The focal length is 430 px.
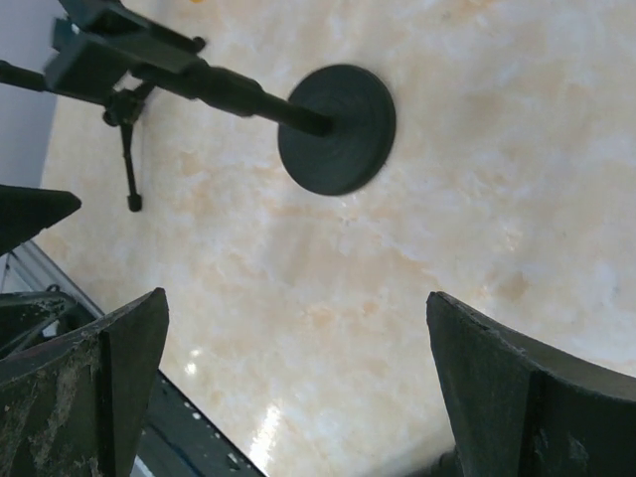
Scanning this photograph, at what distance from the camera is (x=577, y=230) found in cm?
27.6

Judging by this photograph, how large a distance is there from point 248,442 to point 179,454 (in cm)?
10.9

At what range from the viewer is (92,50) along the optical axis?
0.601 feet

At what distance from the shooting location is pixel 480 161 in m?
0.31

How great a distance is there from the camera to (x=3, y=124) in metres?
0.64

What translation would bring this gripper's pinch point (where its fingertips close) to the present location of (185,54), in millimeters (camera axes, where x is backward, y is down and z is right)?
(-67, -115, -60)

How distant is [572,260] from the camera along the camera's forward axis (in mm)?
277

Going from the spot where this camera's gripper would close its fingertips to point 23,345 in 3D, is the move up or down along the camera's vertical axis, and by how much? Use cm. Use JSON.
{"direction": "down", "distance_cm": 3.8}

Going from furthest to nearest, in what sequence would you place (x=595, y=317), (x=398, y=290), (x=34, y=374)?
(x=398, y=290), (x=595, y=317), (x=34, y=374)

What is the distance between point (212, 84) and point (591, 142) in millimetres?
235

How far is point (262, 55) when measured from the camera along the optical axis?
416mm

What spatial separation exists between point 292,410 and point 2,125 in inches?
24.04

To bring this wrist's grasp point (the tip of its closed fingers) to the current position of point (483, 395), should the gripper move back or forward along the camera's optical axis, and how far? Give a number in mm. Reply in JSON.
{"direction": "back", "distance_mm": 45}

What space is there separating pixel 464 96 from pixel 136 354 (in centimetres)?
28.4

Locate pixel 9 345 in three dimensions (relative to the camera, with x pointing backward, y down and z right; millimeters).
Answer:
(-227, 58, -168)

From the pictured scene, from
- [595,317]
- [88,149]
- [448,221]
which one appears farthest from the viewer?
[88,149]

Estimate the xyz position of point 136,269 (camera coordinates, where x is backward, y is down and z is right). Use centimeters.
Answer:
(-53.3, 3.9, -22.8)

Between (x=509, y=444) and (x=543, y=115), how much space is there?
0.26m

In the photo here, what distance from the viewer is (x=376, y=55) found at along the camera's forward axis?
0.35m

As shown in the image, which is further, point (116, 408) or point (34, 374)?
point (116, 408)

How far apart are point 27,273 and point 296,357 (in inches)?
21.60

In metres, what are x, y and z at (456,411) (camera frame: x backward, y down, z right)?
(-0.121, 0.049, 0.039)

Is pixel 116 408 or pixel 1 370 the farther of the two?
pixel 116 408

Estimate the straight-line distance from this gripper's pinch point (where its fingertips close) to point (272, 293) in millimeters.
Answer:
269

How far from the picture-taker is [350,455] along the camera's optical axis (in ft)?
1.21

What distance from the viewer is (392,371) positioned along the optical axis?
34.6 centimetres

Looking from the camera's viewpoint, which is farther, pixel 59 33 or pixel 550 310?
pixel 550 310
